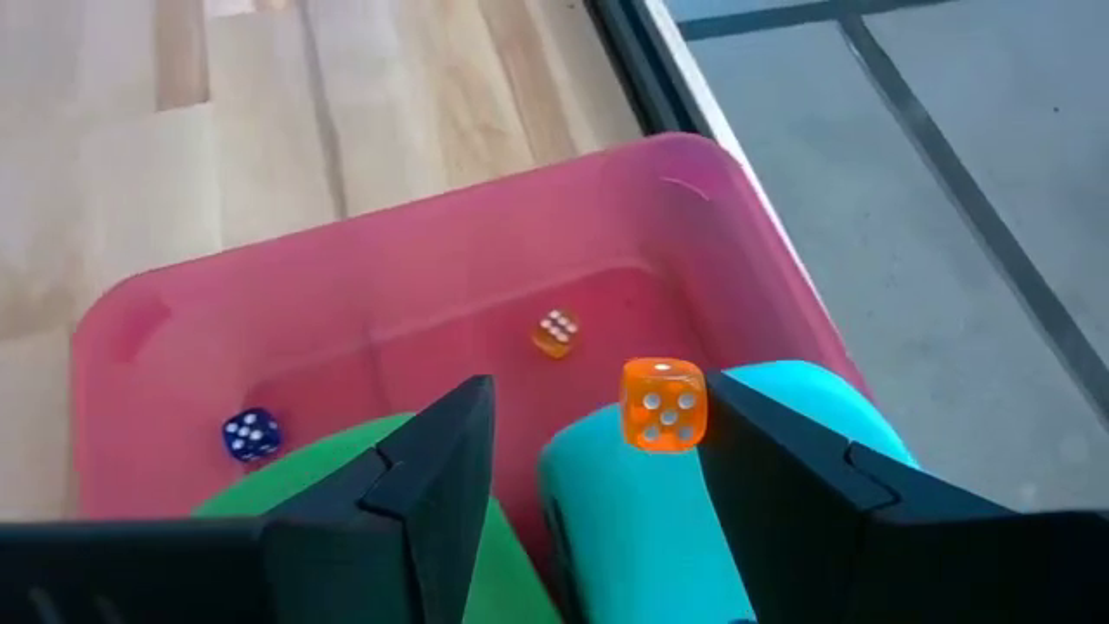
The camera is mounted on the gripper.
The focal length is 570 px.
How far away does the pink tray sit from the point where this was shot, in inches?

6.3

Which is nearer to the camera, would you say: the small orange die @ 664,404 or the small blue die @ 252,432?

small orange die

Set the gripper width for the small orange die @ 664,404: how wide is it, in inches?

0.6

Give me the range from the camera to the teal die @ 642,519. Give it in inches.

4.5

